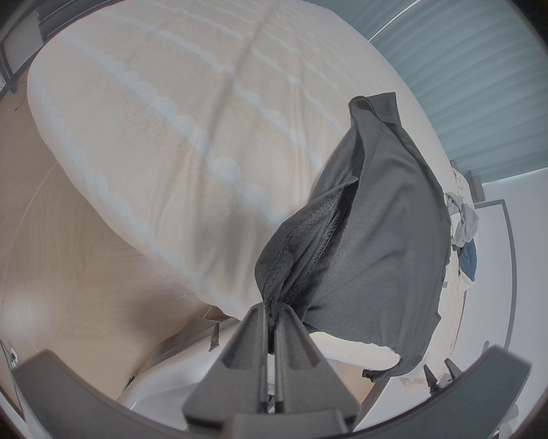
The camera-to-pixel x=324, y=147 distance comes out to 0.157 m.
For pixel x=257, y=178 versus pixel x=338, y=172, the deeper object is pixel x=338, y=172.
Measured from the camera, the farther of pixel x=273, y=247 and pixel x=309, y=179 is pixel x=309, y=179.
